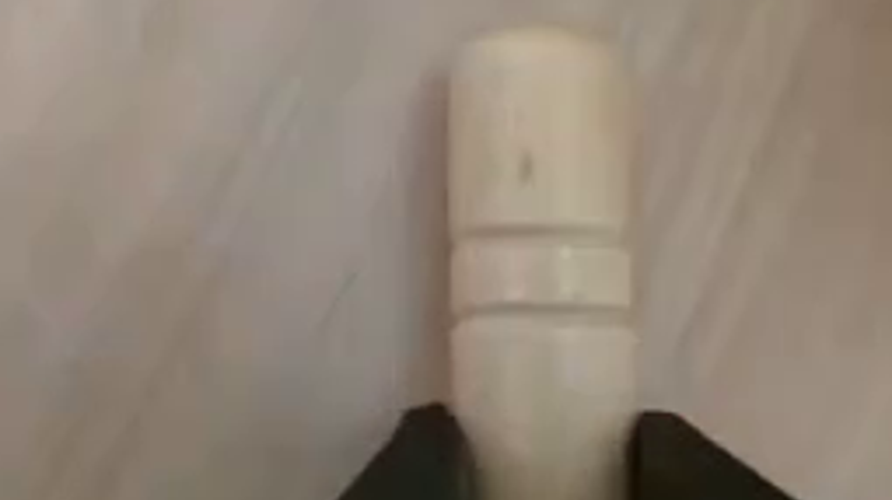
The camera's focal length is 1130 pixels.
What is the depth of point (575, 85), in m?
0.092
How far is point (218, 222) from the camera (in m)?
0.087
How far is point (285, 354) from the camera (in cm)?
8.9
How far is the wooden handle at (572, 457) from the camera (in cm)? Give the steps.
Real size ≈ 1.2 cm
Opposite edges: (478, 459), (624, 457)
Size in the image = √((624 − 478)² + (459 − 457)²) = 146 px
Distance from the camera = focal length × real size ÷ size in the image = 1130 × 1.2 ÷ 146 = 9.3 cm
